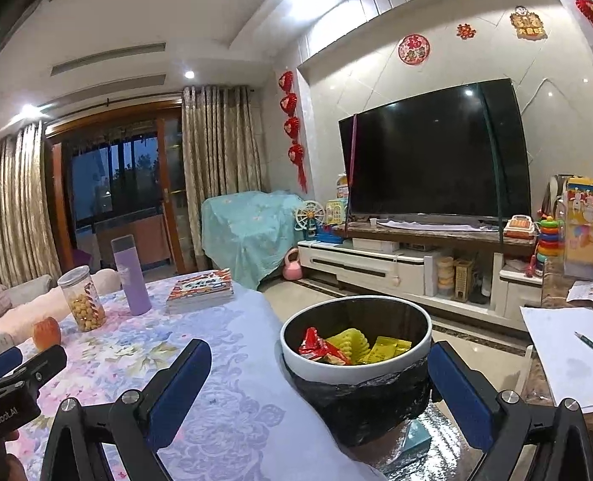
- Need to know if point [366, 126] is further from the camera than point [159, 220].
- no
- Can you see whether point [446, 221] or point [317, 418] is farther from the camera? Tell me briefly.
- Point [446, 221] lies farther out.
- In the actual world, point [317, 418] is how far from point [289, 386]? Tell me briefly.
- Roughly 0.06 meters.
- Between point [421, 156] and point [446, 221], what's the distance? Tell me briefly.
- ~0.38 meters
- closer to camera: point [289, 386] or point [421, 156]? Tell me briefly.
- Going with point [289, 386].
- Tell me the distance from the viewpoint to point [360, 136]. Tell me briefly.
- It's 1.57 meters away.
